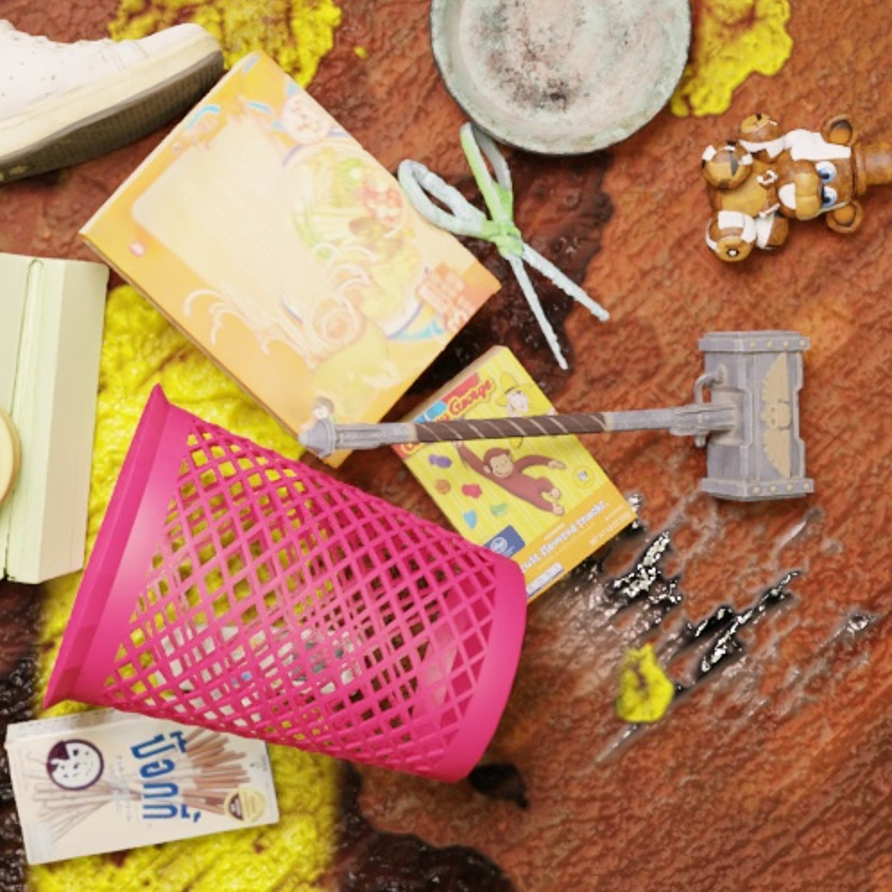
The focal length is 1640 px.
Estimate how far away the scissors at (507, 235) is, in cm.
95.1
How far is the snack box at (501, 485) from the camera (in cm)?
98.2
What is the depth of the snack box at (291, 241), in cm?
94.7
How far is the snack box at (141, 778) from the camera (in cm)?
96.7
